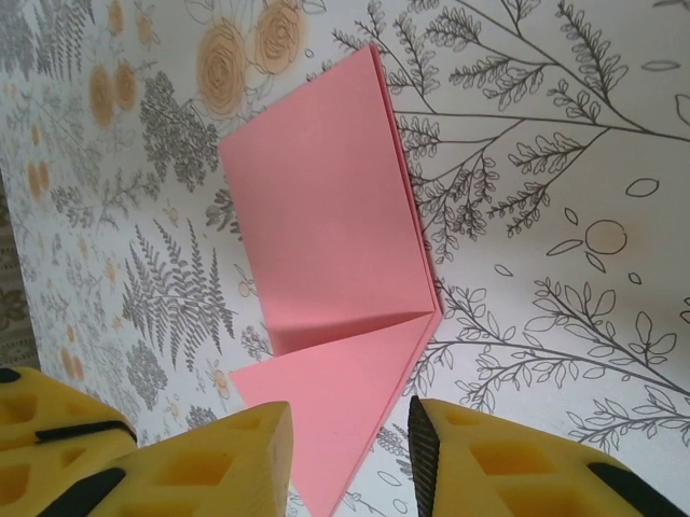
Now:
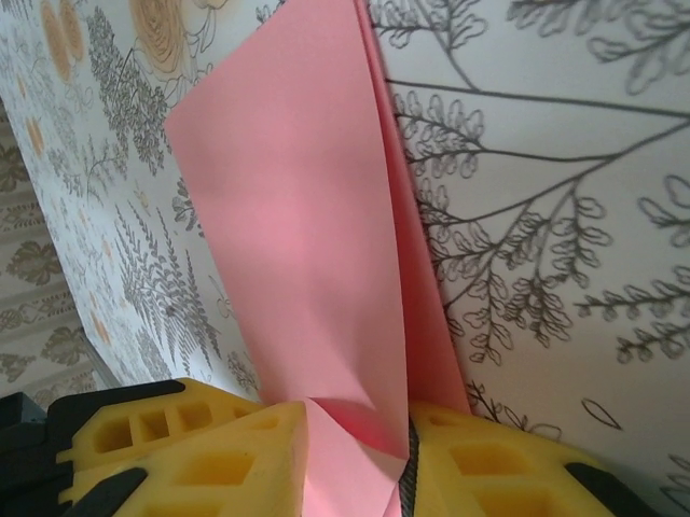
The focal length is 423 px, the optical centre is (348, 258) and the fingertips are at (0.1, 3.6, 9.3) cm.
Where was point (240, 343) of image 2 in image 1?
[258, 315]
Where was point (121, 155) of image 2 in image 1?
[155, 181]
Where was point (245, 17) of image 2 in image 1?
[296, 79]
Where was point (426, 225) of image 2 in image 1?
[411, 187]
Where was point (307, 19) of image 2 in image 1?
[342, 80]
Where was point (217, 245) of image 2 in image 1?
[250, 235]
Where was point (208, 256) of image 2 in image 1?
[238, 247]
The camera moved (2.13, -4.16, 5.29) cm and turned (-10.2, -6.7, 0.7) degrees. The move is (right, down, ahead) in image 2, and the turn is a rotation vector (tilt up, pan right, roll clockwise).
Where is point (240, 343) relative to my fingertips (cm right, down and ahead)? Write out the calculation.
Match in image 1: (258, 315)
Lens distortion: small
With the camera's turn undone = (258, 315) rotated by (10.2, 6.7, -0.7) degrees = (310, 240)
Parallax in y = 240 - 343 = -103 px
Pixels from centre = 240 - 258 = -18 px
Depth = (focal length * move down - pixels from centre * move ahead) / parallax = (423 * (-4.16) - (-18) * 5.29) / (-103) = (-1759.68 - (-95.22)) / (-103) = -1664.46 / (-103) = 16.2 cm
Right of the camera = (x - centre x) * depth / focal length = (240 - 348) * 16.2 / 423 = -4.1 cm
Down from the camera = (y - centre y) * depth / focal length = (343 - 258) * 16.2 / 423 = 3.3 cm
Offset = (right, down, depth) - fingertips = (-4.1, 3.3, 16.2) - (0.1, 3.6, 9.3) = (-4.2, -0.3, 6.9) cm
Is that point where the fingertips would close? no
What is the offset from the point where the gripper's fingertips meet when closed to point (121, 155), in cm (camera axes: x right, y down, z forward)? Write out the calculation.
Match in image 1: (155, 181)
Lens distortion: small
With the camera's turn undone = (155, 181) rotated by (10.2, 6.7, -0.7) degrees = (203, 107)
Parallax in x = 203 - 121 = 82 px
Pixels from centre = 203 - 348 = -145 px
Depth = (focal length * move right - pixels from centre * move ahead) / parallax = (423 * 2.13 - (-145) * 5.29) / 82 = (900.99 - (-767.05)) / 82 = 1668.04 / 82 = 20.3 cm
Right of the camera: about -11.0 cm
Down from the camera: about -5.0 cm
Offset = (right, down, depth) - fingertips = (-11.0, -5.0, 20.3) - (0.1, 3.6, 9.3) = (-11.1, -8.6, 11.0) cm
Is that point where the fingertips would close? no
